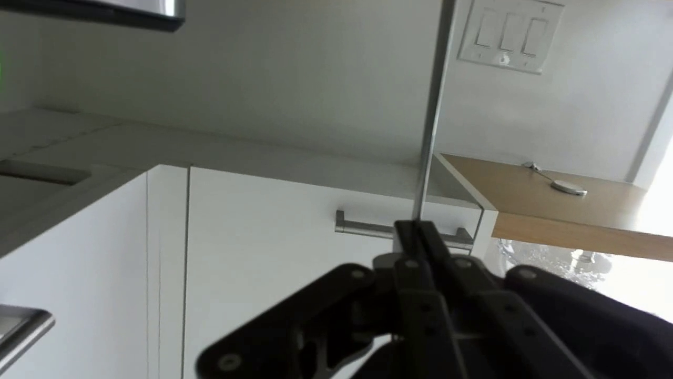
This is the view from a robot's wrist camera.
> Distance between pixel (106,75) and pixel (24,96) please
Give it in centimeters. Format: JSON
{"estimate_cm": 15.0}
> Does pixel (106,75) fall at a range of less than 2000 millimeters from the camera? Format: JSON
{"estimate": true}
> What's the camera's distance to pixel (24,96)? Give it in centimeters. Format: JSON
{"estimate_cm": 70.2}
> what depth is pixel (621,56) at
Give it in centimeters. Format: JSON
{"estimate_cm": 73.0}
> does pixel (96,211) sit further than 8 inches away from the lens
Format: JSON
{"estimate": true}
